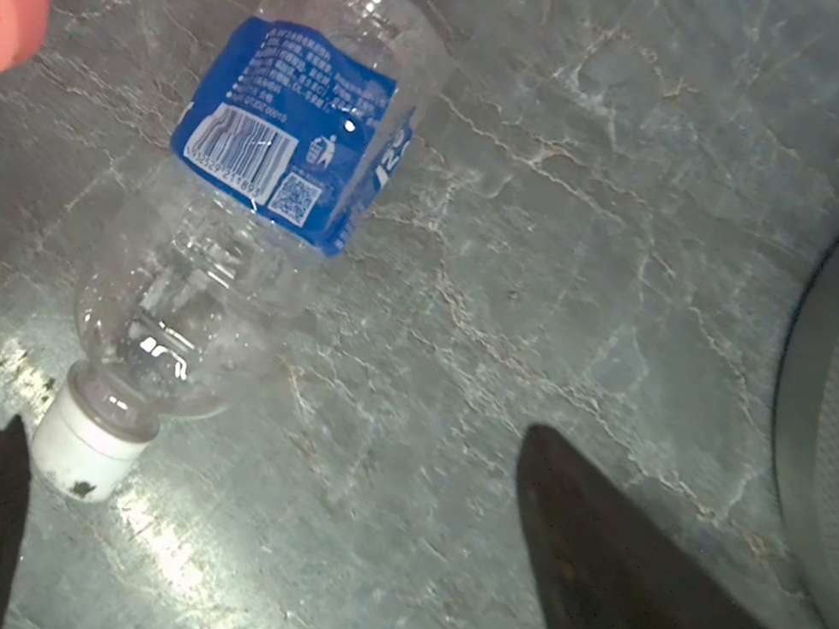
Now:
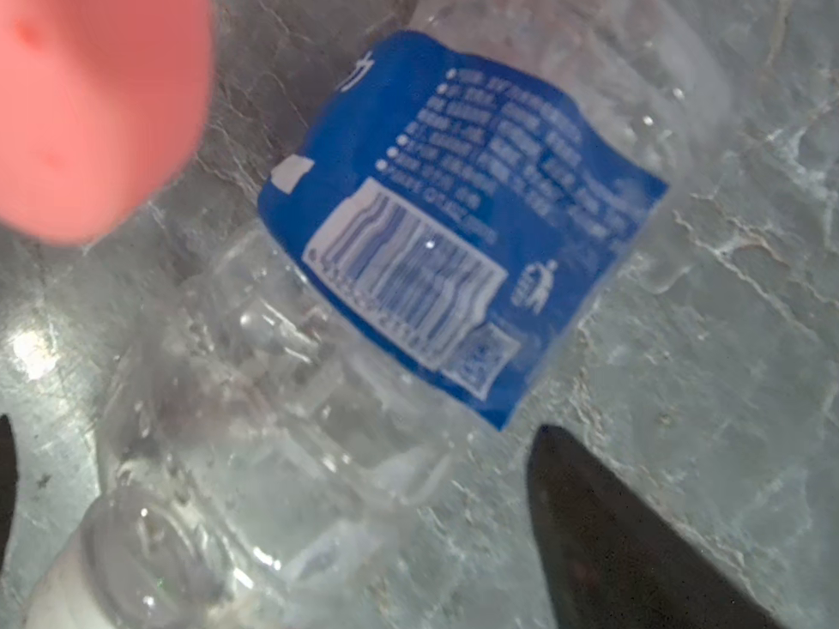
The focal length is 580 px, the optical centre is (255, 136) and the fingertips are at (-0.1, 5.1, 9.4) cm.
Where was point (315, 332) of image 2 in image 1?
[199, 205]
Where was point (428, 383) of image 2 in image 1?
[260, 214]
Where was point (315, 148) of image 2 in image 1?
[197, 96]
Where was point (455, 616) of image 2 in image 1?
[373, 469]
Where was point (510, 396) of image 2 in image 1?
[319, 221]
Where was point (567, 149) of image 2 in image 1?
[321, 62]
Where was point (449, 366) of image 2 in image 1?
[272, 203]
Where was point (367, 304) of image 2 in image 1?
[216, 167]
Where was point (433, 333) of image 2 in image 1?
[254, 178]
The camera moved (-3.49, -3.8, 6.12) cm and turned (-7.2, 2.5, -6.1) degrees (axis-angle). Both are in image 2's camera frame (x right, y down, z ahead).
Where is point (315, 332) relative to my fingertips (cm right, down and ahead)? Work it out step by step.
Match in image 1: (199, 205)
Lens distortion: small
With the camera's turn undone = (199, 205) rotated by (7.2, -2.5, 6.1) degrees = (171, 124)
Parallax in y = 124 - 332 = -208 px
Pixels from centre = 124 - 136 = -12 px
Depth = (focal length × move down - pixels from centre × move ahead) / parallax = (580 × (-3.8) - (-12) × 6.12) / (-208) = (-2204 - (-73.44)) / (-208) = -2130.56 / (-208) = 10.2 cm
Right of the camera ≈ 1.1 cm
Down from the camera ≈ 3.2 cm
From the fingertips = (right, down, depth) - fingertips = (1.1, 3.2, 10.2) - (-0.1, 5.1, 9.4) = (1.2, -1.9, 0.8) cm
Between the fingers? no
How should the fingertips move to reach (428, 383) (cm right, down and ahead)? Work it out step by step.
Match in image 1: (260, 214)
Lens distortion: small
With the camera's turn undone = (260, 214) rotated by (7.2, -2.5, 6.1) degrees = (230, 140)
Parallax in y = 140 - 383 = -243 px
Pixels from centre = 140 - 136 = 4 px
Depth = (focal length × move down - pixels from centre × move ahead) / parallax = (580 × (-3.8) - 4 × 6.12) / (-243) = (-2204 - 24.48) / (-243) = -2228.48 / (-243) = 9.2 cm
Right of the camera ≈ 2.7 cm
Down from the camera ≈ 3.6 cm
From the fingertips = (right, down, depth) - fingertips = (2.7, 3.6, 9.2) - (-0.1, 5.1, 9.4) = (2.8, -1.5, -0.2) cm
Between the fingers? maybe
